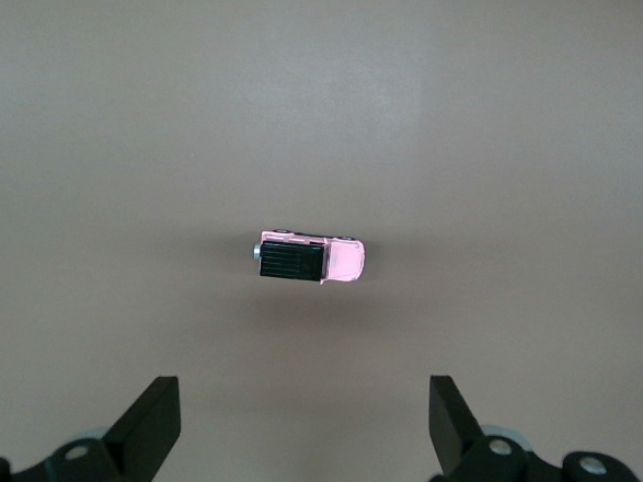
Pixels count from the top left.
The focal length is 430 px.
How much reach is still needed along the approach axis to get level with the pink jeep toy?
1. 2.875 metres 2. 1.385 metres 3. 0.668 metres 4. 0.322 metres
4.

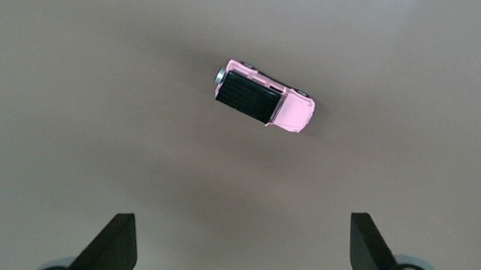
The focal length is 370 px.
How much reach is still needed along the approach axis to get level with the pink jeep toy?
1. 0.278 metres 2. 0.160 metres
1.

